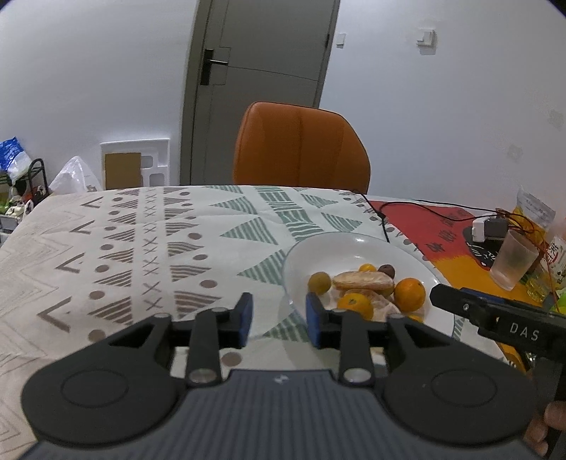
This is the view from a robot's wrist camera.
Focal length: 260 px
Point to a yellow-green fruit. If something is missing from the image, reply 'unknown'.
[319, 282]
More than 100 cm between the camera and the orange chair? If something is missing from the image, reply 'unknown'.
No.
Estimate depth: the spot at [328, 228].
Around 42.1 cm.
What's the distance to the white plate from the camera position? If something is missing from the image, reply 'unknown'.
Around 32.3 cm.
